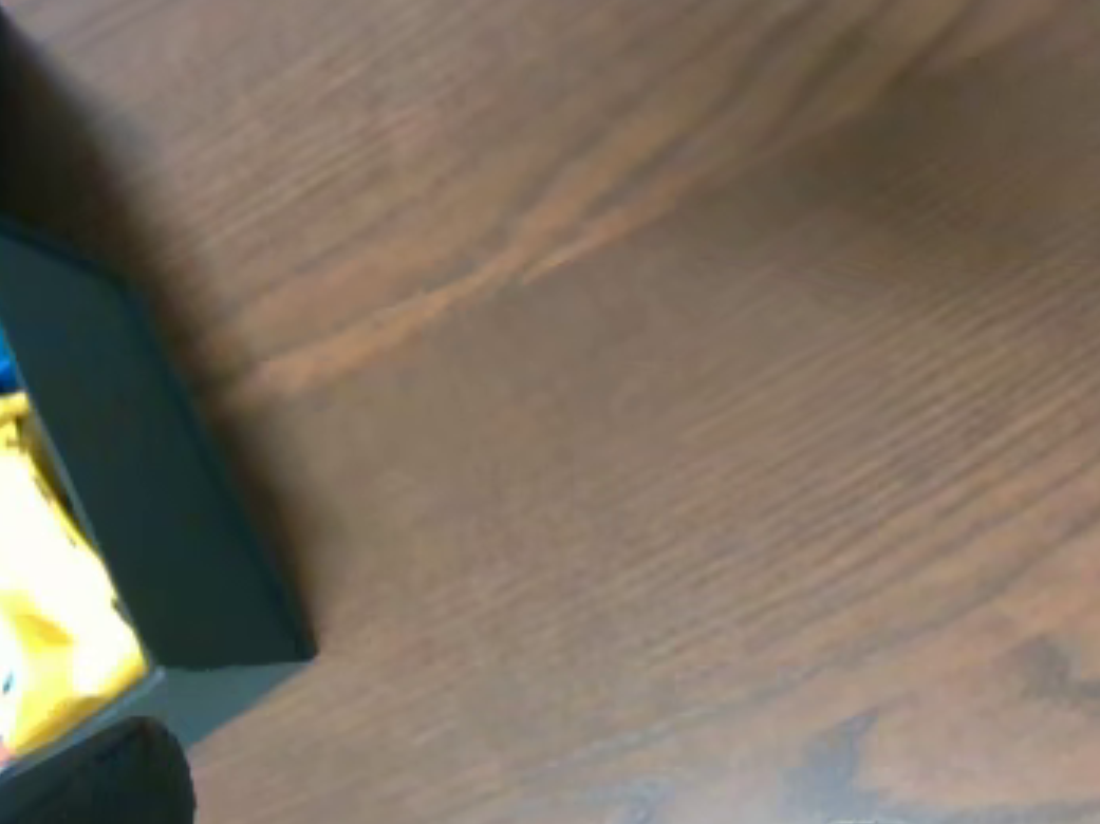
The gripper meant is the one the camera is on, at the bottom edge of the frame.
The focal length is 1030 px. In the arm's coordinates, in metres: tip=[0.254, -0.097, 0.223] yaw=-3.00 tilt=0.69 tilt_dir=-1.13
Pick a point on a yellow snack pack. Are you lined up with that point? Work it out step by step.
Yellow snack pack: pixel (58, 648)
Where the gripper would land, going straight down: (846, 699)
Offset right in the picture ≈ -0.227 m
Offset up in the picture ≈ 0.013 m
Picture right, in the arm's axes = (cos(yaw), sin(yaw)) = (cos(-3.00), sin(-3.00)) = (-0.990, -0.141)
Picture up, in the arm's axes = (-sin(yaw), cos(yaw)) = (0.141, -0.990)
Move = offset right * picture right + offset up * picture up = -0.227 * (-0.990, -0.141) + 0.013 * (0.141, -0.990) = (0.227, 0.019) m
New position = tip + move = (0.254, -0.097) + (0.227, 0.019) = (0.481, -0.078) m
Distance to move = sqrt(0.227^2 + 0.019^2) = 0.228 m
Lined up (within 0.02 m)? 0.228 >= 0.02, so no
